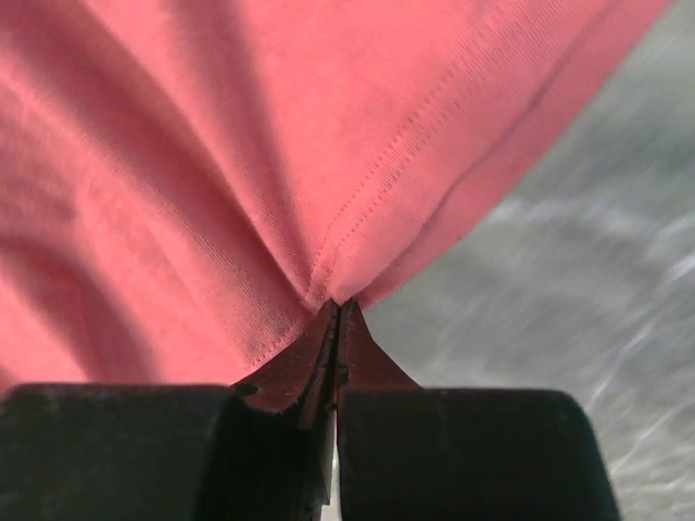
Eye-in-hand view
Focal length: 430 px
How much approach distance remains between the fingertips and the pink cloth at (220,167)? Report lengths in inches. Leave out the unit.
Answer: 0.8
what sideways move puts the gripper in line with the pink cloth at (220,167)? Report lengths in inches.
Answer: left 1.4
